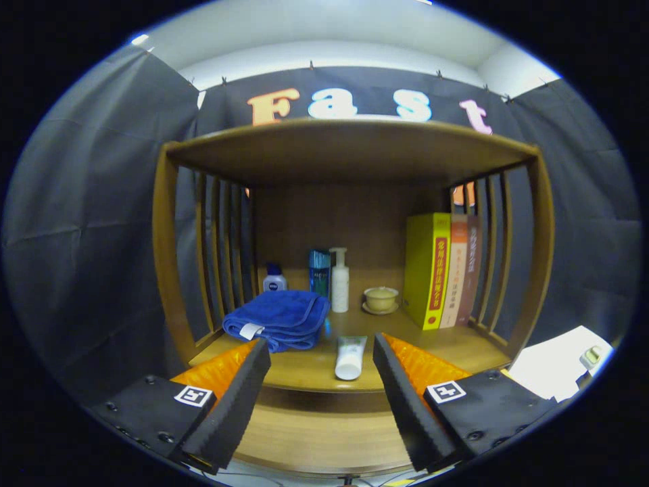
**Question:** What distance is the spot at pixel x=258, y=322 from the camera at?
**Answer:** about 37.0 cm

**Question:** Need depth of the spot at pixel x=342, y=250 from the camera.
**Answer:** about 55.0 cm

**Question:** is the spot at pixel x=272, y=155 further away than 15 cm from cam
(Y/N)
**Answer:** Y

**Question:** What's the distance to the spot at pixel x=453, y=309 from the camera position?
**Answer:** about 40.8 cm

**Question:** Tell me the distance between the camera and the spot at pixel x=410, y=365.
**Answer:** about 9.5 cm

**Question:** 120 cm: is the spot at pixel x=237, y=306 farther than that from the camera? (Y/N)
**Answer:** N

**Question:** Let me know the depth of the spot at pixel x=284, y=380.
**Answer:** about 26.4 cm

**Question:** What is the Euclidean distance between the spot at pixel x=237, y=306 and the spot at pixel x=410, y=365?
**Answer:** about 47.3 cm

